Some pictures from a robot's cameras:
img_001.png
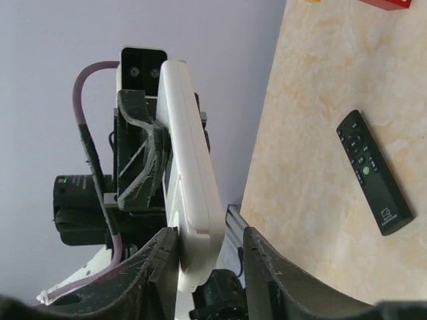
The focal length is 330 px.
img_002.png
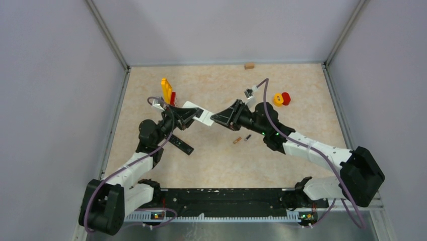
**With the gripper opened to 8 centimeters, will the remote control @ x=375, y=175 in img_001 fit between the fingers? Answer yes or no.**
yes

